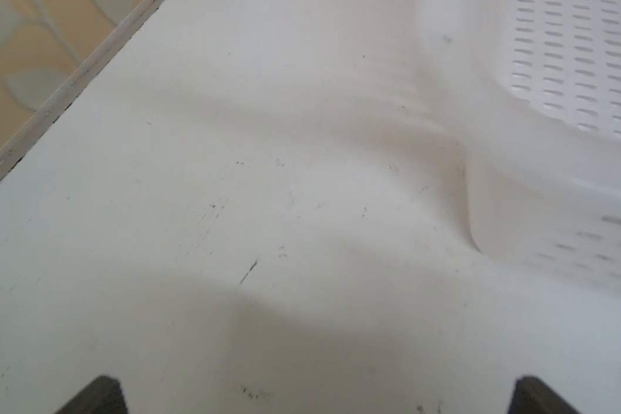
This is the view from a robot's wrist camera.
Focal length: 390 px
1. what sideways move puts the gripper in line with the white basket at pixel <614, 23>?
Right 17.9 centimetres.
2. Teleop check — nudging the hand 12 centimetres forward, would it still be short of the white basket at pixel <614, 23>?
Yes.
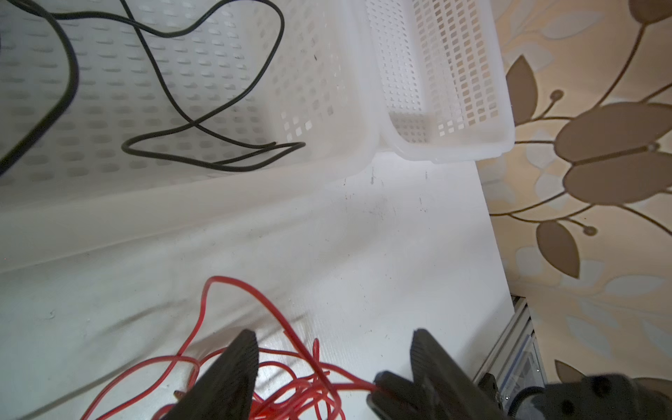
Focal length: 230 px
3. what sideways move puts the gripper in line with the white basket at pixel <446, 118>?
Right 17.9 centimetres.
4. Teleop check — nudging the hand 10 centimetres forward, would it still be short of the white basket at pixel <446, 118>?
Yes.
